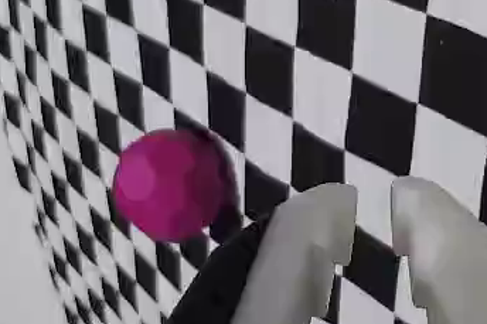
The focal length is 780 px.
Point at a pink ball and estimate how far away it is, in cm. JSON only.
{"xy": [170, 187], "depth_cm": 21.1}
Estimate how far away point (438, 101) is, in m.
0.161
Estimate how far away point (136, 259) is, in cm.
30.8
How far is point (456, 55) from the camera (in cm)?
15.4
